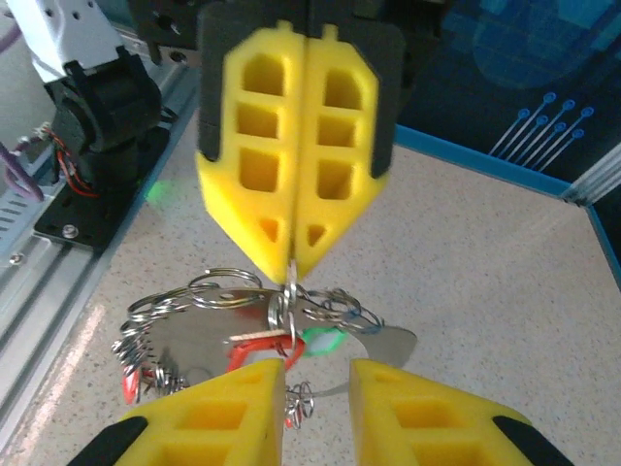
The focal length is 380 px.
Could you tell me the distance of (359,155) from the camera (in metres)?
0.10

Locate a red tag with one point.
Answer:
[254,348]

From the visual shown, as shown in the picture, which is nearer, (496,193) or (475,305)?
(475,305)

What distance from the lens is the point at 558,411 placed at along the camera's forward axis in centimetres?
43.3

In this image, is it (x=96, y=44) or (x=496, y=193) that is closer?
(x=96, y=44)

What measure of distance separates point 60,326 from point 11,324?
0.125ft

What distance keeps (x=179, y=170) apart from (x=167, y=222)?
3.31 inches

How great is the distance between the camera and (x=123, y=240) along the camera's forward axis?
0.40 m

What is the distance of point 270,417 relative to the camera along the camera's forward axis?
6.8 centimetres

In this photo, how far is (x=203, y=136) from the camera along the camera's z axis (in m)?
0.09

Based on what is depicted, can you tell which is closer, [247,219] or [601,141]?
[247,219]

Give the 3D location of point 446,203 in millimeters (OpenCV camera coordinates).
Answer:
(210, -52, 592)

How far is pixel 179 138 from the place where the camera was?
511 mm

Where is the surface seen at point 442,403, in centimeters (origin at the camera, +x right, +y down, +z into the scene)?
(2.4, 3.0, 6.9)

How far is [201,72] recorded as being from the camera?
0.09 meters

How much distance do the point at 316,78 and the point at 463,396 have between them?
79mm

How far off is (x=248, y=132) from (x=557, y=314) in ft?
1.87

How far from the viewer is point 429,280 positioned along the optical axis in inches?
19.36
